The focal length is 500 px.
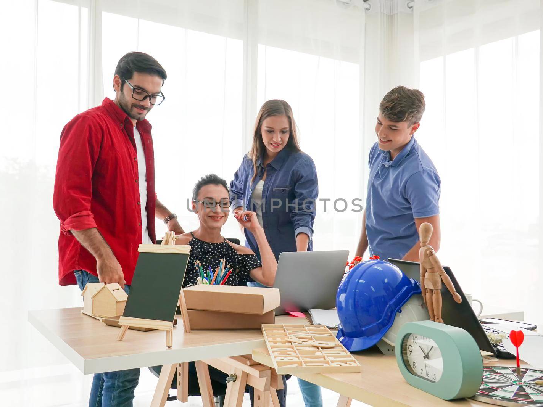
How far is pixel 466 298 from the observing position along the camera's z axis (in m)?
1.07

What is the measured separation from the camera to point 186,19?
3.01 meters

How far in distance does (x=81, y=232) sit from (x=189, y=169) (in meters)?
1.47

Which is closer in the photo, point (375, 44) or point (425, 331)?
point (425, 331)

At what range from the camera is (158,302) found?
1.18 m

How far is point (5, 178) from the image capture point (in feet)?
8.31

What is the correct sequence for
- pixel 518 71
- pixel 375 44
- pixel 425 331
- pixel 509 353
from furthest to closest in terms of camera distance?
pixel 375 44
pixel 518 71
pixel 509 353
pixel 425 331

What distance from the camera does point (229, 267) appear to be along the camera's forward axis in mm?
1888

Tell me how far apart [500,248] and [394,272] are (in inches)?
96.8

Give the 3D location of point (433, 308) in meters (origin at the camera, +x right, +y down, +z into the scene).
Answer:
(0.34, 0.22, 1.06)

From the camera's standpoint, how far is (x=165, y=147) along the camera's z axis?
9.69 ft

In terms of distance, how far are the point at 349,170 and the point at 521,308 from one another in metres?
1.47

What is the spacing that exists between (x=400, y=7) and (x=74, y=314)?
3.36 m

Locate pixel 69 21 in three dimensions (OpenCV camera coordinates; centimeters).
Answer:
(-107, -97, 266)

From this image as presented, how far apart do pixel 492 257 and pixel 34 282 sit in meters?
2.78

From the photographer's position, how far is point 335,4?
12.0ft

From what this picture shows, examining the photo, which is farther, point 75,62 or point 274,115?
point 75,62

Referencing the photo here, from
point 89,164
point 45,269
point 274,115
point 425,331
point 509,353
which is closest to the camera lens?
point 425,331

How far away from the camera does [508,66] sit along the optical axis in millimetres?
3196

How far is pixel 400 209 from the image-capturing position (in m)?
1.97

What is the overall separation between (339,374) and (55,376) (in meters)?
2.16

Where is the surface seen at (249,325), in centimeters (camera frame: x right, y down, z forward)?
(-6, 32, 132)

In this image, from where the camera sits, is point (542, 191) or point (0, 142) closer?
point (0, 142)
